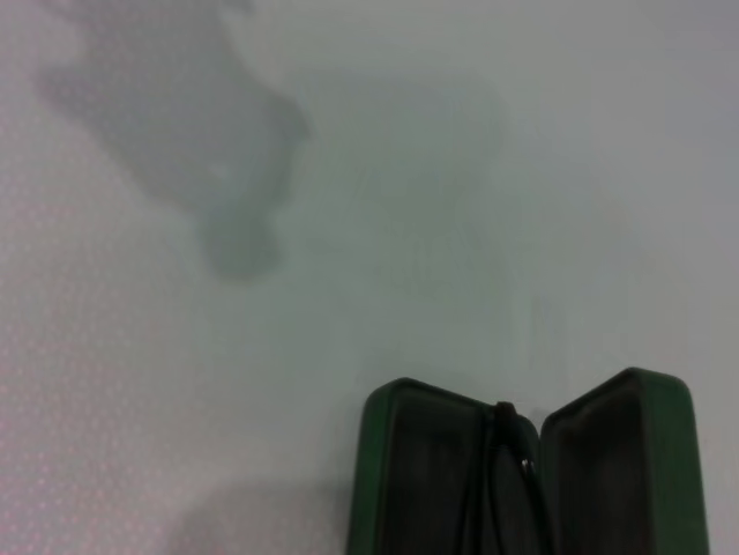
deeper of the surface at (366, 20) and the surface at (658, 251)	The surface at (658, 251)
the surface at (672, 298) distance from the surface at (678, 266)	2.0 centimeters
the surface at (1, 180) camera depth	19.2 centimeters
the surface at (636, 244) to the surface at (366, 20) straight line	16.1 centimeters
